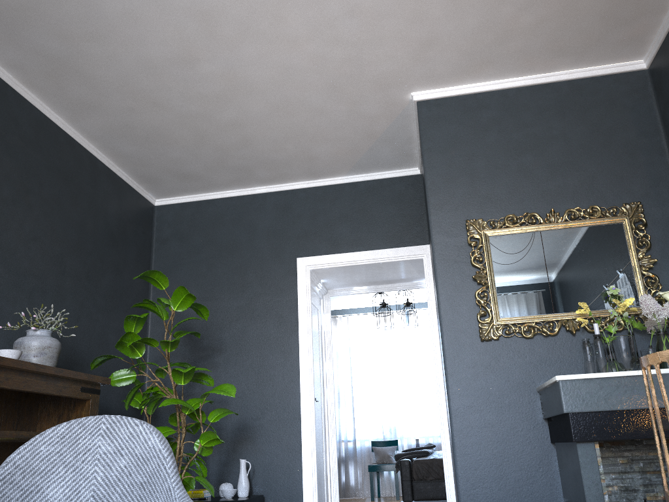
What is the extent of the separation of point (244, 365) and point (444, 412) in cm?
167

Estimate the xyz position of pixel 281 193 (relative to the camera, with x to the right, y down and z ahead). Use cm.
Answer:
(-48, -61, 526)

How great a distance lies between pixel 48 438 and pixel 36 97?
2.99 metres

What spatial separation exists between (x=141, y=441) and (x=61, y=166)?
10.0ft

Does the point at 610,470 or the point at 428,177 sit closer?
the point at 610,470

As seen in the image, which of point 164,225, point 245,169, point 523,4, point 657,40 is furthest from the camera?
point 164,225

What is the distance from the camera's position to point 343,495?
871 centimetres

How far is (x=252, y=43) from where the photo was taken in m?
3.44

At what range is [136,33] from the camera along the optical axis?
332 cm

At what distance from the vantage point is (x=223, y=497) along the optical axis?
14.1ft

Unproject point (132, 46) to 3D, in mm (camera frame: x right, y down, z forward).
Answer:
(-1192, -1262, 3414)

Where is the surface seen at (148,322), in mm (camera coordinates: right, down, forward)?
(-1636, 548, 5099)

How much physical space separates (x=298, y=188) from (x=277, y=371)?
164 centimetres

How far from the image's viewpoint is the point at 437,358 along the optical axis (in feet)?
14.9

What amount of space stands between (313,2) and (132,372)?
2.57m

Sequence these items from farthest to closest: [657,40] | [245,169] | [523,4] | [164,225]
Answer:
[164,225] → [245,169] → [657,40] → [523,4]

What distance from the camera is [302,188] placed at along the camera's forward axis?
5233 mm

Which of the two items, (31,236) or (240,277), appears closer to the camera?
(31,236)

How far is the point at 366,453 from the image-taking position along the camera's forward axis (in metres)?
8.81

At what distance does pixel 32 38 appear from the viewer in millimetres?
3318

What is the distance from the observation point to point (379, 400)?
8965mm

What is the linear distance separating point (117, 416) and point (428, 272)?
134 inches

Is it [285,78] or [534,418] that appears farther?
[285,78]
